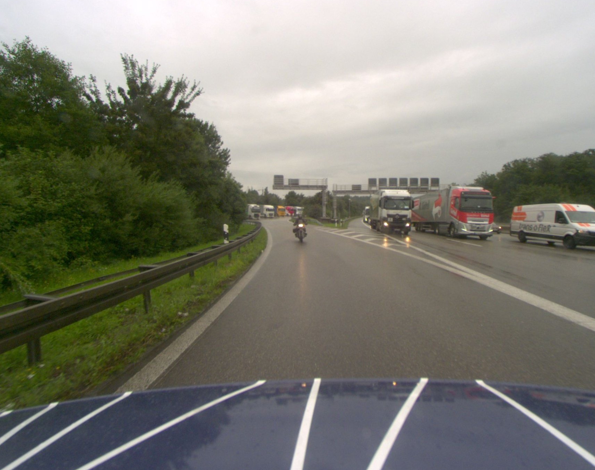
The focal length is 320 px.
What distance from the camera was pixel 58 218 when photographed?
10.9 meters

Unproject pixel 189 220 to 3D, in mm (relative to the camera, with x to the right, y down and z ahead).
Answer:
(-6375, -912, 19481)

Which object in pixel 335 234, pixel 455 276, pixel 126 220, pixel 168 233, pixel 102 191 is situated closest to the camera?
pixel 455 276

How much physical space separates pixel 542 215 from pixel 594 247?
362cm

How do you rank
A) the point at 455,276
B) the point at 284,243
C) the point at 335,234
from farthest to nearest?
the point at 335,234 → the point at 284,243 → the point at 455,276

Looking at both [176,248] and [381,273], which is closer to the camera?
[381,273]

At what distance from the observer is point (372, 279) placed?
8056 millimetres

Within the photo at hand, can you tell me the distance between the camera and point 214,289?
23.0ft

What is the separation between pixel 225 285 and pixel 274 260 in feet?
15.2

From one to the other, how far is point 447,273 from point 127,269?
33.2 feet

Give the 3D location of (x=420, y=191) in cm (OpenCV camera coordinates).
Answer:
(2286, -811, 5614)

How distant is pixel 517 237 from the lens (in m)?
21.1

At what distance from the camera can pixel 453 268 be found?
378 inches

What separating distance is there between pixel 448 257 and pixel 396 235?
1472 centimetres

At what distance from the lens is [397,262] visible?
10.6 m

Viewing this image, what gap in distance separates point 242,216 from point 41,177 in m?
29.9

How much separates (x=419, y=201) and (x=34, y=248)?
107 feet

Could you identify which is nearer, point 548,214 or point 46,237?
point 46,237

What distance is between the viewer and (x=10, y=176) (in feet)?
36.5

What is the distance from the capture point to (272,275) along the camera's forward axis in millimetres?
9471

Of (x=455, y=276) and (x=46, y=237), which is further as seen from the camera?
(x=46, y=237)

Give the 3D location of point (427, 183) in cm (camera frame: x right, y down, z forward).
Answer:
(2439, -969, 5680)

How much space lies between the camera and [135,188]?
13945 millimetres
